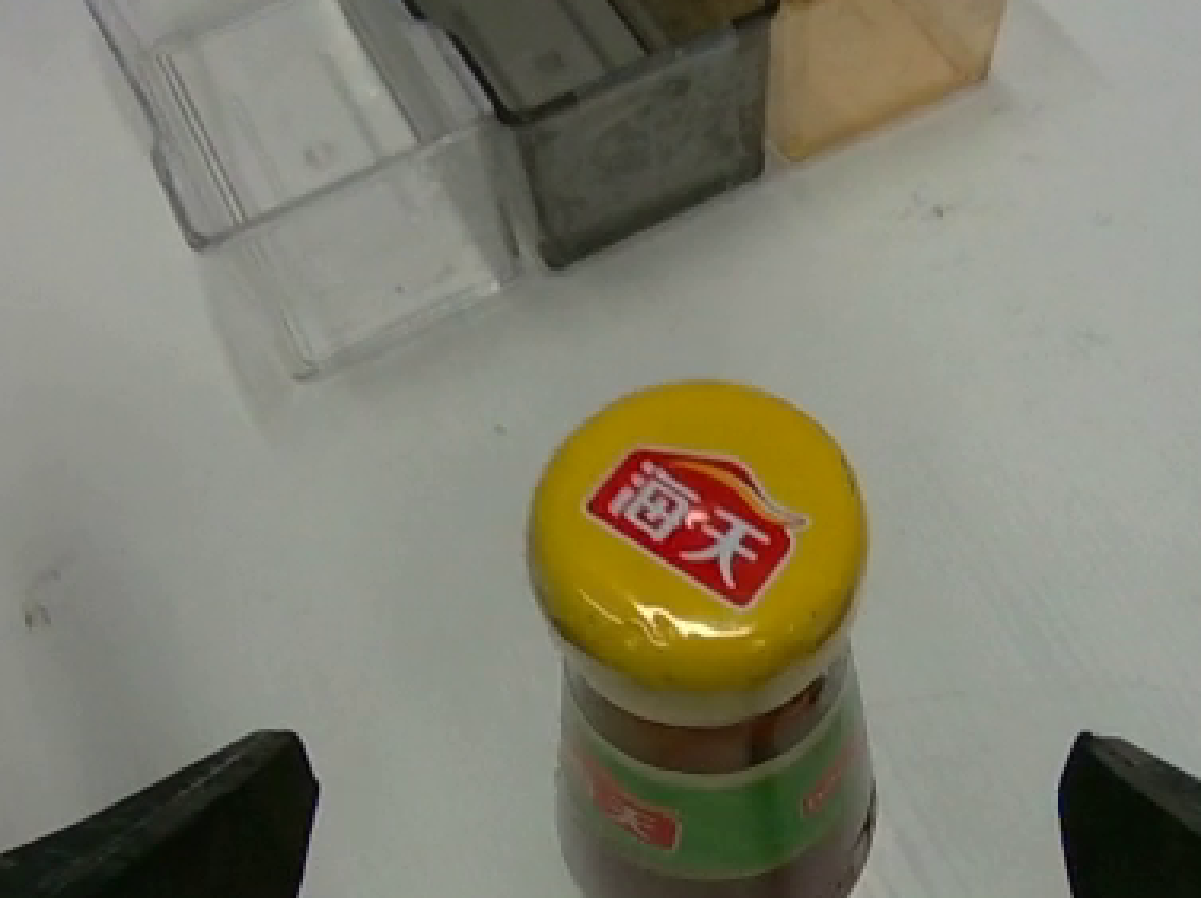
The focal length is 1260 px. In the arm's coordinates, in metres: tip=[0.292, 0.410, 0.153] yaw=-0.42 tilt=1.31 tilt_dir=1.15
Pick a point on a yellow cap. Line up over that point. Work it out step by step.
Yellow cap: at (699, 517)
Where the gripper would land: (677, 760)
Error right in the picture ≈ 0.003 m
Error up in the picture ≈ 0.010 m
Picture right, in the arm's axes = (cos(yaw), sin(yaw)) = (cos(-0.42), sin(-0.42)) = (0.913, -0.408)
Picture up, in the arm's axes = (-sin(yaw), cos(yaw)) = (0.408, 0.913)
Move = error right * picture right + error up * picture up = 0.003 * (0.913, -0.408) + 0.010 * (0.408, 0.913) = (0.007, 0.008) m
New position = tip + move = (0.292, 0.410) + (0.007, 0.008) = (0.299, 0.418) m
Distance to move = sqrt(0.007^2 + 0.008^2) = 0.011 m
Lined up before moving (within 0.02 m)? 0.011 < 0.02, so yes
